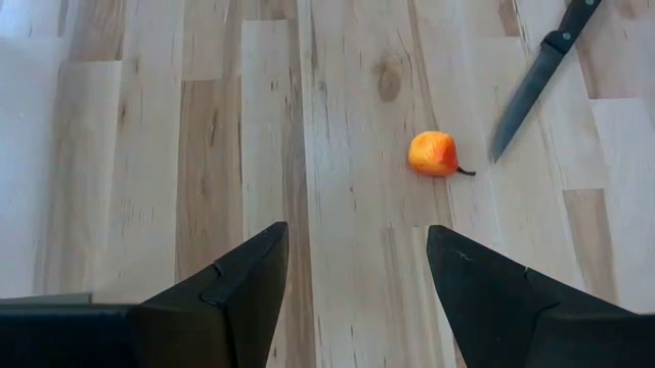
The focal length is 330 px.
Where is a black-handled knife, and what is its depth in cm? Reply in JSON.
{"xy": [558, 42], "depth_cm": 25.5}
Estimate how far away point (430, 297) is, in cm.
21.7
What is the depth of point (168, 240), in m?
0.22
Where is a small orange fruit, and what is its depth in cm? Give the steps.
Pixel: (433, 148)
Edges: (442, 132), (442, 176)
Span in pixels = 176 - 132 = 44 px
Real span ~ 2.9 cm
Distance from the camera = focal length * real span / span in pixels = 330 * 2.9 / 44 = 21.8 cm
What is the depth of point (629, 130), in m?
0.25
